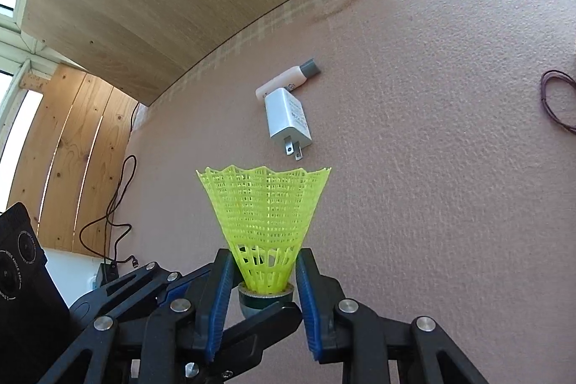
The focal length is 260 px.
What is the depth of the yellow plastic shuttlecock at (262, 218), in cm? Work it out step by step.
Real span ≈ 6.0 cm
Opposite edges: (261, 293), (264, 166)
Apparent span = √((264 - 261)² + (293 - 166)²) = 127 px
Depth = focal length × real span / apparent span = 260 × 6.0 / 127 = 12.3 cm
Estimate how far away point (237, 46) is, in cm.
35.9
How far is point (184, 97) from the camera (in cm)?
43.1
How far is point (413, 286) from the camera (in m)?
0.14
